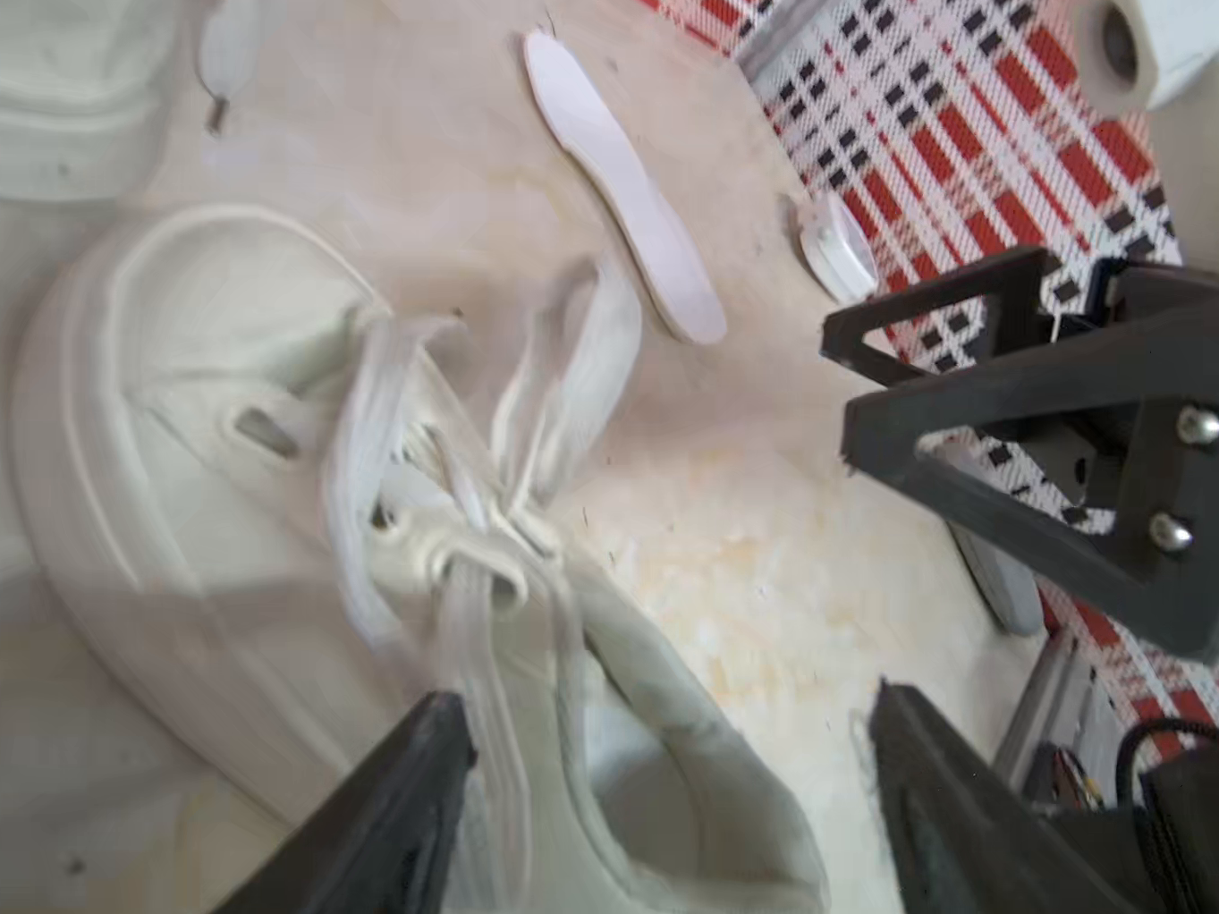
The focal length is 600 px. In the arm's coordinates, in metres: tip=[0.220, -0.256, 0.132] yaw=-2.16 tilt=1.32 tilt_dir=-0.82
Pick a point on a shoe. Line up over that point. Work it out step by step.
Shoe: at (376, 517)
Where the gripper would land: (367, 832)
Offset right in the picture ≈ -0.039 m
Offset up in the picture ≈ 0.045 m
Picture right, in the arm's axes = (cos(yaw), sin(yaw)) = (cos(-2.16), sin(-2.16)) = (-0.556, -0.831)
Picture up, in the arm's axes = (-sin(yaw), cos(yaw)) = (0.831, -0.556)
Move = offset right × picture right + offset up × picture up = -0.039 × (-0.556, -0.831) + 0.045 × (0.831, -0.556) = (0.059, 0.007) m
New position = tip + move = (0.220, -0.256) + (0.059, 0.007) = (0.279, -0.249) m
Distance to move = √(0.059² + 0.007²) = 0.059 m
Lined up before the move (within 0.02 m)? 0.059 ≥ 0.02, so no
